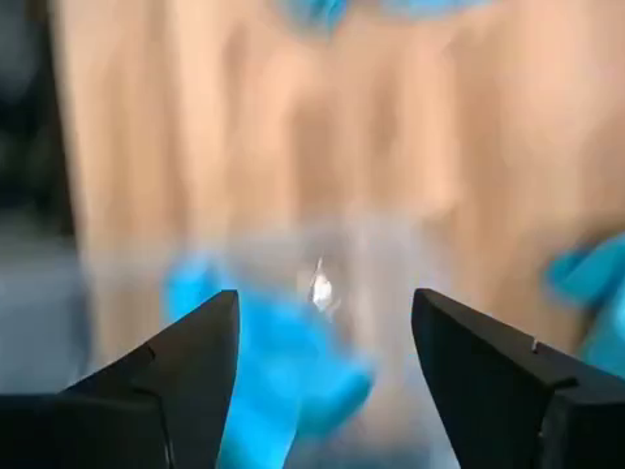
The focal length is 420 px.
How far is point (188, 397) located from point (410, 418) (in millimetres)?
337

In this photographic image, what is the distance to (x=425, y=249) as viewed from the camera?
0.354 meters

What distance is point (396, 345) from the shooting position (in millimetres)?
357

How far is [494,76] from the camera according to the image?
0.348 m

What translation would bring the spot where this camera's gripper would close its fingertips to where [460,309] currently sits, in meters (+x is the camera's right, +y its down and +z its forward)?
(0.027, -0.002, -0.015)

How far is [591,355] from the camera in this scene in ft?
1.115

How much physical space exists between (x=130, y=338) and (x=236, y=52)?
0.837ft

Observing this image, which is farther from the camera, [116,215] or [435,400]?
[116,215]

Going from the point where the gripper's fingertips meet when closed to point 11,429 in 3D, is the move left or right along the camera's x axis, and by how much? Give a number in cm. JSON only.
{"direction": "left", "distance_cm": 3.0}

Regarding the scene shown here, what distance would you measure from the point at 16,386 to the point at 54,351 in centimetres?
4.7

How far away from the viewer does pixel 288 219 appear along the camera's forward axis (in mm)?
349

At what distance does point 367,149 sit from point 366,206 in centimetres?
4.7

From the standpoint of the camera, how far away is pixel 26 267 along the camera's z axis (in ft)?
1.156

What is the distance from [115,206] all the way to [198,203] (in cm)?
7.1

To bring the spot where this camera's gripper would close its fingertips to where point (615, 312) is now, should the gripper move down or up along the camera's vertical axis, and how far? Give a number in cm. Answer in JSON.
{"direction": "down", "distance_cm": 3.8}

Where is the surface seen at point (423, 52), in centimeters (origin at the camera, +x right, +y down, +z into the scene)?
(9.0, -14.7, 34.6)

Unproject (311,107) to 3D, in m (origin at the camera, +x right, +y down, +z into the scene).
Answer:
(-0.001, -0.104, 0.345)

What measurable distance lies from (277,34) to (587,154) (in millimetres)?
271

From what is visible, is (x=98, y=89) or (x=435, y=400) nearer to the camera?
(x=435, y=400)

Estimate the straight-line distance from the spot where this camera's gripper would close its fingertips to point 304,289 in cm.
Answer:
24.5

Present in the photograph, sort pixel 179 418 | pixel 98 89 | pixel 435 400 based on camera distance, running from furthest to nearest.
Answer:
pixel 98 89
pixel 435 400
pixel 179 418

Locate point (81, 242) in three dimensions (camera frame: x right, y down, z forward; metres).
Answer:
(-0.197, 0.007, 0.347)

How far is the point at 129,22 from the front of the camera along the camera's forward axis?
33.9 cm

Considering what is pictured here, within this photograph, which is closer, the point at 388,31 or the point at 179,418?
the point at 179,418

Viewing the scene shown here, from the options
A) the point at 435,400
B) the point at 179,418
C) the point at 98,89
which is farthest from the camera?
the point at 98,89

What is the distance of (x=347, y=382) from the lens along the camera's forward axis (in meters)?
0.251

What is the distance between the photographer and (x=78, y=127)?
341 mm
